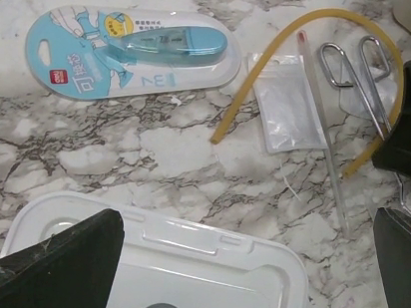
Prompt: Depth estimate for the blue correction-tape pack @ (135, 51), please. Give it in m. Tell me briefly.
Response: Measured from the camera, the blue correction-tape pack @ (135, 51) is 0.335 metres away.

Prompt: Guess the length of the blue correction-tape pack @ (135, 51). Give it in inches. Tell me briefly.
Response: Along its longest axis, the blue correction-tape pack @ (135, 51) measures 6.6 inches.

